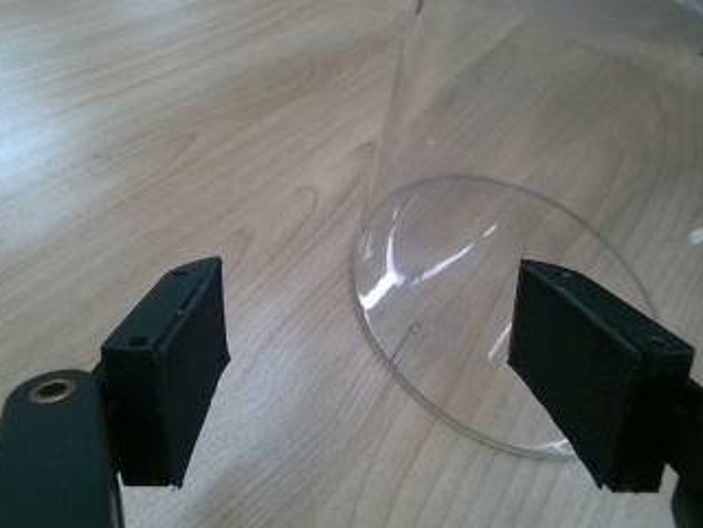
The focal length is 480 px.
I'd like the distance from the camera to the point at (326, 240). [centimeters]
20.8 centimeters.

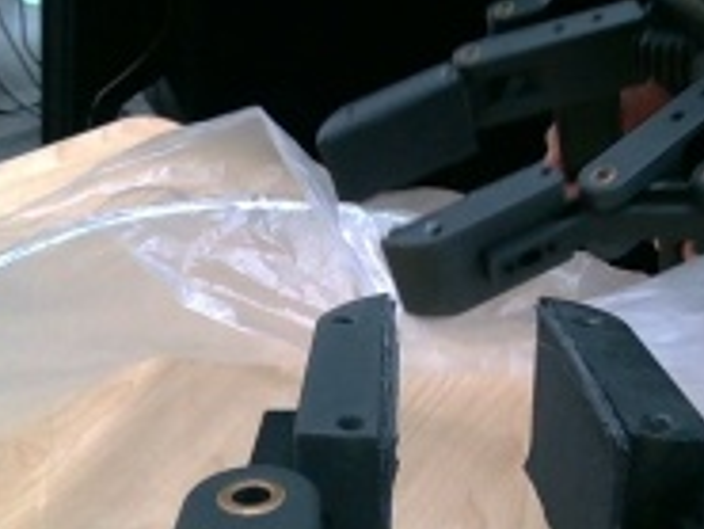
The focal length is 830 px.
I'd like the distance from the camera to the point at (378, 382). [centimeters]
8.4 centimeters.

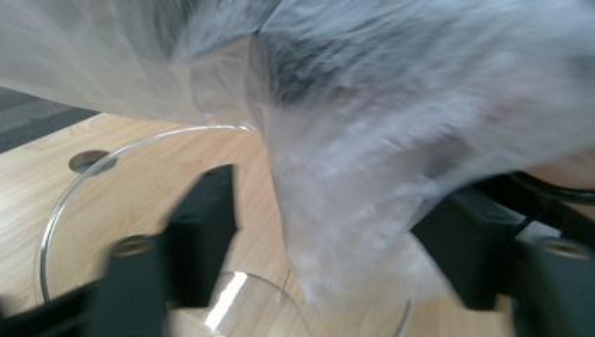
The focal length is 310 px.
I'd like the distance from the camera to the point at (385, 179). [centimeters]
8.3 centimeters.

